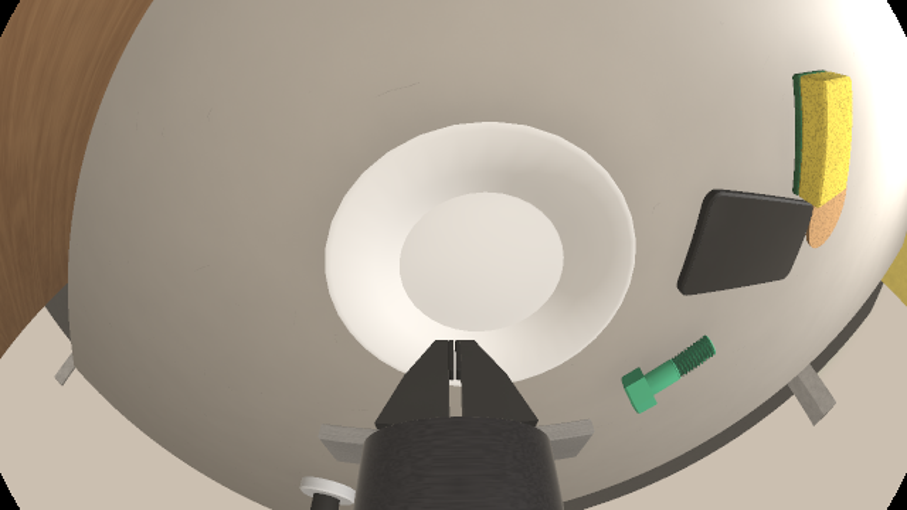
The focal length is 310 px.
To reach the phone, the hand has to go right.
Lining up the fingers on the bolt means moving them 163 millimetres right and 74 millimetres down.
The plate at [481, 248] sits 47 millimetres from the gripper's fingertips.
